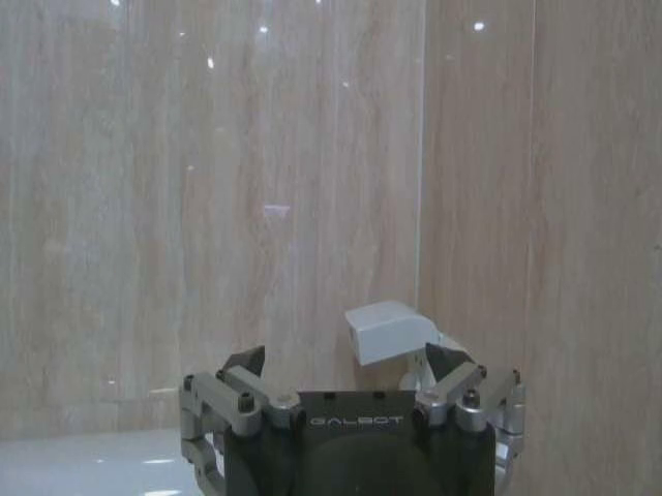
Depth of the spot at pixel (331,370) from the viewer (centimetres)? 53.3 cm from the camera.
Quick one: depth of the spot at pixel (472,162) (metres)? Maybe 0.442 m.
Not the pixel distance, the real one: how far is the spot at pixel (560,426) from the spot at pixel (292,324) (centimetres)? roughly 35.3 cm
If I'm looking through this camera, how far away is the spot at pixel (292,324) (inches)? Its depth is about 20.7 in.
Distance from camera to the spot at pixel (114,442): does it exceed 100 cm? nope
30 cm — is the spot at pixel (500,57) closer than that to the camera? nope
